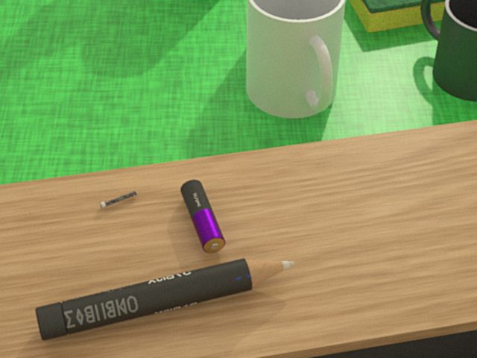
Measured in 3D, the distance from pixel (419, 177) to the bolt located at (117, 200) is 19.5 centimeters.
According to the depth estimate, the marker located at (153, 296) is 53.3 centimeters from the camera.
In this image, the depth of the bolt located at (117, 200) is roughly 60.2 centimeters.
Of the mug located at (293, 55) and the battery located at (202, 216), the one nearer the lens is the battery.
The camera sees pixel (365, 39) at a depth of 98.0 centimeters.
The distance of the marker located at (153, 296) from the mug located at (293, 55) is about 36.9 centimeters.
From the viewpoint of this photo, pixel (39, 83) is 93.2 centimeters away.
